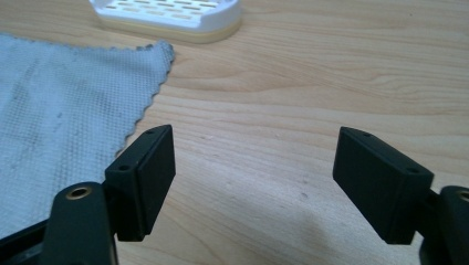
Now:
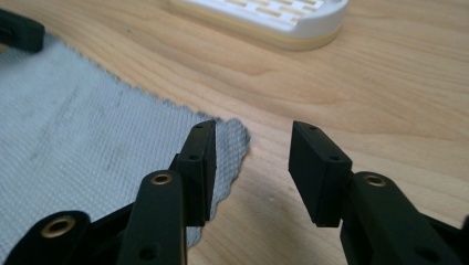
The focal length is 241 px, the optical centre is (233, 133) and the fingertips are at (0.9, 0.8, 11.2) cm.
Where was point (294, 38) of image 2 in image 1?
[202, 32]
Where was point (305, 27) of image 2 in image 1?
[208, 22]
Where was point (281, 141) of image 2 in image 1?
[198, 107]
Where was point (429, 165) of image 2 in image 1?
[303, 103]
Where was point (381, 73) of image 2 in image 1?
[270, 49]
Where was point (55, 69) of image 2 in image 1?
out of view
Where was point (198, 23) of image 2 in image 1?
[127, 34]
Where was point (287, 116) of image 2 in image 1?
[199, 89]
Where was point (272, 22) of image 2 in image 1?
[184, 23]
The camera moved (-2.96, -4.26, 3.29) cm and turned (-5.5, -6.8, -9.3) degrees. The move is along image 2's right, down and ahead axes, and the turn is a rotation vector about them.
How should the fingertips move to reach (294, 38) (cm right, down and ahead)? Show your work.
In image 1: (202, 32)
Lens distortion: small
Corrected for the turn = (202, 32) rotated by (5.5, 6.8, 9.3) degrees = (249, 3)
Shift in x = 249 - 294 = -45 px
Pixels from centre = 249 - 233 = 16 px
Depth = (focal length * move right - pixels from centre * move ahead) / shift = (241 * (-2.96) - 16 * 3.29) / (-45) = (-713.36 - 52.64) / (-45) = -766 / (-45) = 17.0 cm
Right of the camera = (x - centre x) * depth / focal length = (294 - 233) * 17.0 / 241 = 4.3 cm
Down from the camera = (y - centre y) * depth / focal length = (38 - 133) * 17.0 / 241 = -6.7 cm
Offset = (right, down, depth) - fingertips = (4.3, -6.7, 17.0) - (0.9, 0.8, 11.2) = (3.4, -7.5, 5.8) cm
Would the fingertips close on that exact spot? no
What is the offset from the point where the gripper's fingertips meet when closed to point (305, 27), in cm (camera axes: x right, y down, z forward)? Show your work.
In image 1: (208, 22)
Lens distortion: small
Corrected for the turn = (208, 22) rotated by (5.5, 6.8, 9.3) degrees = (257, -8)
Shift in x = 257 - 305 = -48 px
Pixels from centre = 257 - 233 = 24 px
Depth = (focal length * move right - pixels from centre * move ahead) / shift = (241 * (-2.96) - 24 * 3.29) / (-48) = (-713.36 - 78.96) / (-48) = -792.32 / (-48) = 16.5 cm
Right of the camera = (x - centre x) * depth / focal length = (305 - 233) * 16.5 / 241 = 4.9 cm
Down from the camera = (y - centre y) * depth / focal length = (27 - 133) * 16.5 / 241 = -7.3 cm
Offset = (right, down, depth) - fingertips = (4.9, -7.3, 16.5) - (0.9, 0.8, 11.2) = (4.0, -8.1, 5.3) cm
Would the fingertips close on that exact spot? no
